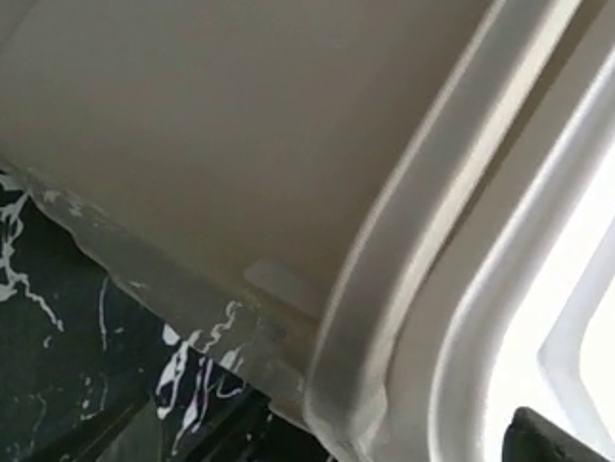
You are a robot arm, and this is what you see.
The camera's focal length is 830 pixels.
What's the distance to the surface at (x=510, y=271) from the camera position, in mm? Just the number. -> 134
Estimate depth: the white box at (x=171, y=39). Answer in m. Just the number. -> 0.165
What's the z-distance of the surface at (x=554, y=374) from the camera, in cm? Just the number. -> 15.4
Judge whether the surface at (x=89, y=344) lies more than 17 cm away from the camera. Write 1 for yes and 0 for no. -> 1
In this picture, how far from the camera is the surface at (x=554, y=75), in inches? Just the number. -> 5.6
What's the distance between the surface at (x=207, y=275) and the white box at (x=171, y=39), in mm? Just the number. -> 47
